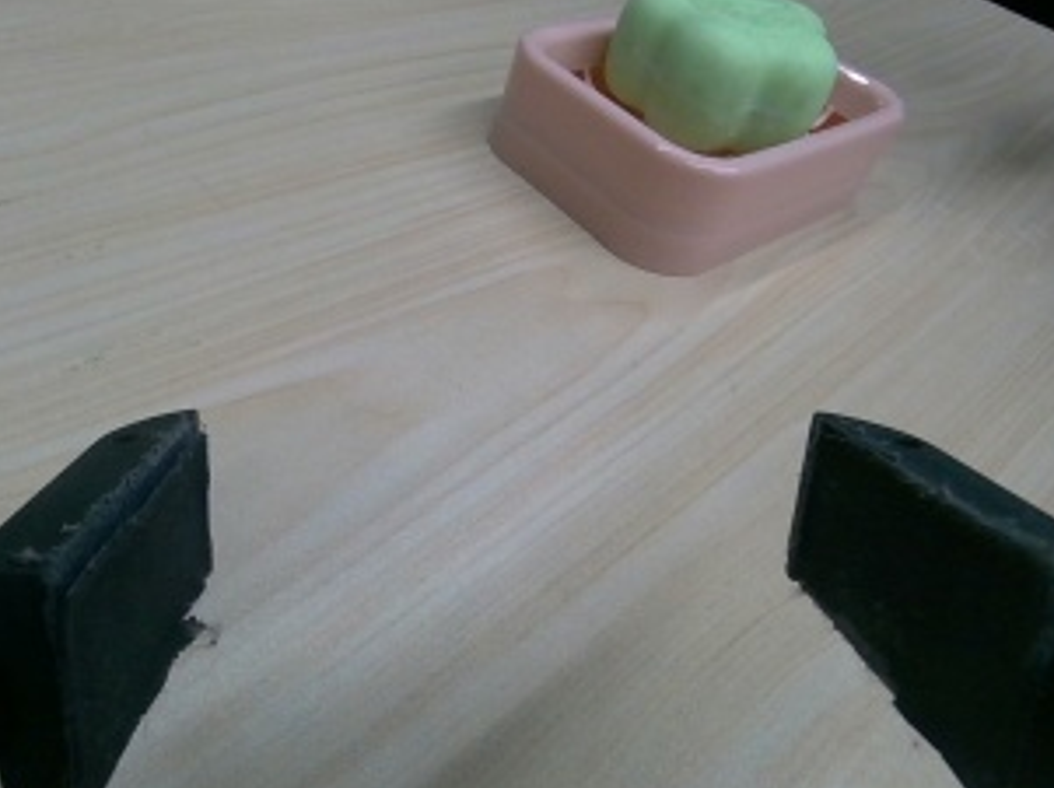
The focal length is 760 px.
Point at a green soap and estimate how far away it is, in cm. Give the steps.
Position in the image: (719, 64)
Opposite edges: (607, 70), (835, 70)
Size in the image = 835 - 607 = 228 px
Physical size ≈ 6.4 cm
Depth = focal length * physical size / size in the image = 760 * 6.4 / 228 = 21.3 cm
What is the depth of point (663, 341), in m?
0.199
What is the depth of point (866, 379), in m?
0.205
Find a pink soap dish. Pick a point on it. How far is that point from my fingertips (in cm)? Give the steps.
Where the fingertips would meet: at (499, 457), depth ≈ 11.4 cm
Pink soap dish: at (677, 204), depth ≈ 20.5 cm
Forward = object depth - fingertip depth = 20.5 - 11.4 = 9.1 cm
Right of the fingertips ≈ 5.6 cm
Down from the fingertips ≈ -6.2 cm
Distance = sqrt(forward^2 + right^2 + down^2) = sqrt(9.1^2 + 5.6^2 + (-6.2)^2) = 12.4 cm
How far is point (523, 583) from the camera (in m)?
0.146
